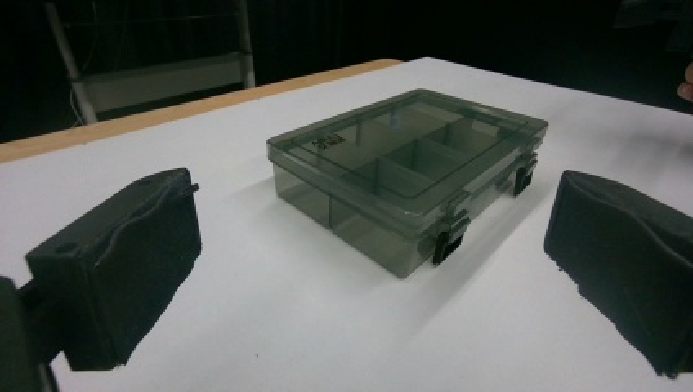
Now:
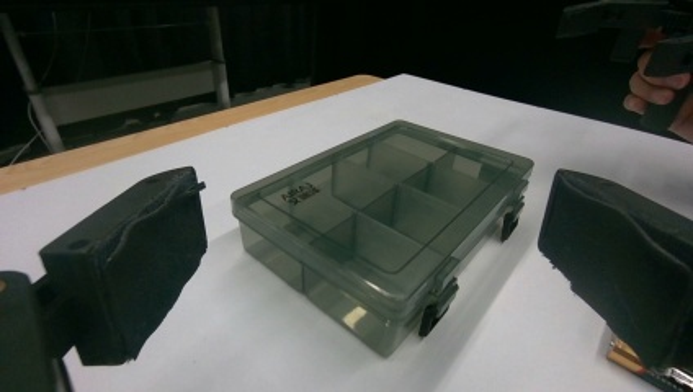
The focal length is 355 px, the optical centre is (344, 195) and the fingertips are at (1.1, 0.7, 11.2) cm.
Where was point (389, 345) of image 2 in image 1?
[405, 265]
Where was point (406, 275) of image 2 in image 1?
[421, 199]
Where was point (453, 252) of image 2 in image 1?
[464, 186]
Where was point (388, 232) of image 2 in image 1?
[407, 172]
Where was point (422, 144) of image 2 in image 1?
[441, 110]
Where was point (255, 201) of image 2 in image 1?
[290, 148]
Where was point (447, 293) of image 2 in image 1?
[458, 222]
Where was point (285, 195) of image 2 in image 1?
[315, 142]
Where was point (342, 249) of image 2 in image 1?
[366, 181]
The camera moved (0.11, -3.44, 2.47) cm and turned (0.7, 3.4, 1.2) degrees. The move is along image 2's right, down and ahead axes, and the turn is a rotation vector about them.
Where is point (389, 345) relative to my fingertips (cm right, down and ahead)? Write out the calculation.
Same point in image 1: (405, 265)
Lens distortion: small
Without the rotation = (405, 265) rotated by (-0.7, -3.4, -1.2) degrees = (385, 268)
Disparity in y = 268 - 345 = -77 px
Pixels from centre = 268 - 195 = 73 px
Depth = (focal length · move down - pixels from centre · move ahead) / disparity = (355 · (-3.44) - 73 · 2.47) / (-77) = (-1221.2 - 180.31) / (-77) = -1401.51 / (-77) = 18.2 cm
Right of the camera = (x - centre x) · depth / focal length = (389 - 344) · 18.2 / 355 = 2.3 cm
Down from the camera = (y - centre y) · depth / focal length = (345 - 195) · 18.2 / 355 = 7.7 cm
Offset = (right, down, depth) - fingertips = (2.3, 7.7, 18.2) - (1.1, 0.7, 11.2) = (1.2, 7.0, 7.0) cm
Would closing now pinch that exact spot? no
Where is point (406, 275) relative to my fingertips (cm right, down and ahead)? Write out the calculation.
Same point in image 1: (421, 199)
Lens distortion: small
Without the rotation = (421, 199) rotated by (-0.7, -3.4, -1.2) degrees = (399, 202)
Disparity in y = 202 - 275 = -73 px
Pixels from centre = 202 - 195 = 7 px
Depth = (focal length · move down - pixels from centre · move ahead) / disparity = (355 · (-3.44) - 7 · 2.47) / (-73) = (-1221.2 - 17.29) / (-73) = -1238.49 / (-73) = 17.0 cm
Right of the camera = (x - centre x) · depth / focal length = (406 - 344) · 17.0 / 355 = 3.0 cm
Down from the camera = (y - centre y) · depth / focal length = (275 - 195) · 17.0 / 355 = 3.8 cm
Offset = (right, down, depth) - fingertips = (3.0, 3.8, 17.0) - (1.1, 0.7, 11.2) = (1.9, 3.1, 5.8) cm
Would closing now pinch that exact spot? no
